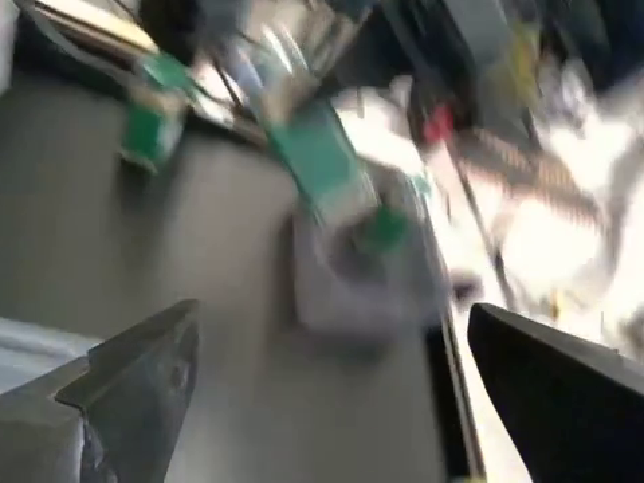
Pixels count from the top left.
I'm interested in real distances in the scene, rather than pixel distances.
[INFO] Euclidean the spot at (x=247, y=223)–the spot at (x=521, y=133): 0.28 m
[INFO] which nearer the spot at (x=368, y=350) or the spot at (x=596, y=203): The spot at (x=368, y=350)
[INFO] the spot at (x=431, y=345) depth estimate: 0.49 m
[INFO] closest between the spot at (x=495, y=230) and the spot at (x=521, y=133): The spot at (x=521, y=133)
[INFO] the spot at (x=247, y=223) or the spot at (x=591, y=167) nearer camera: The spot at (x=247, y=223)
[INFO] true distance the spot at (x=591, y=167) to the spot at (x=368, y=350): 3.43 m
